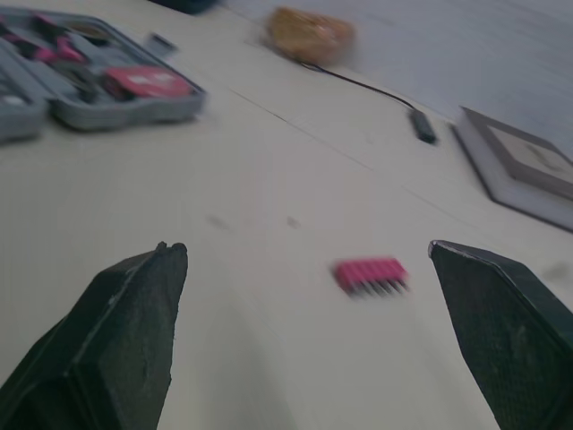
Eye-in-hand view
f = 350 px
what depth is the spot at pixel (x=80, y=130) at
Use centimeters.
23.9 centimeters
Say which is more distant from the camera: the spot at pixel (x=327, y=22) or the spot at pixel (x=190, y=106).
the spot at pixel (x=327, y=22)
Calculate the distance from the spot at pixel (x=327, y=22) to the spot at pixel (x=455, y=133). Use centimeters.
28.0 centimeters
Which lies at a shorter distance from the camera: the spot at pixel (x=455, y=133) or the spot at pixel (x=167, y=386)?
the spot at pixel (x=167, y=386)
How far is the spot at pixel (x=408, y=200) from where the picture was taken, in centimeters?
31.0 centimeters
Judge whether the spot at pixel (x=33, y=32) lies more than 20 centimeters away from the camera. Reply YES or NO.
YES
